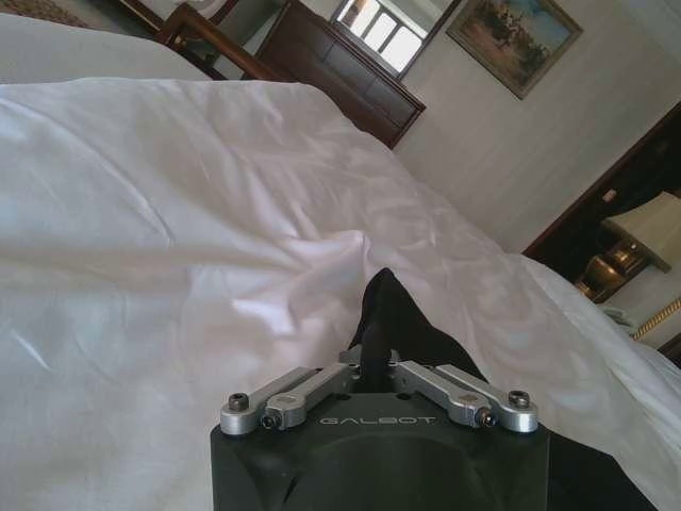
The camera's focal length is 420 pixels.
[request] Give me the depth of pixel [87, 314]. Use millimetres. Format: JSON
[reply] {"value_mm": 196}
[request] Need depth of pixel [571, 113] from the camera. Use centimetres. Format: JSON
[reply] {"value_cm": 333.3}
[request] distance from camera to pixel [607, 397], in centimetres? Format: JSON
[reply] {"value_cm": 75.7}
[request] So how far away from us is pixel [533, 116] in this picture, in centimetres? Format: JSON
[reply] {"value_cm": 336.3}
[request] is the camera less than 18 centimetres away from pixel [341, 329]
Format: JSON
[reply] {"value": false}
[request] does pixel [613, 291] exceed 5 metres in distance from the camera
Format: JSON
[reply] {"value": false}
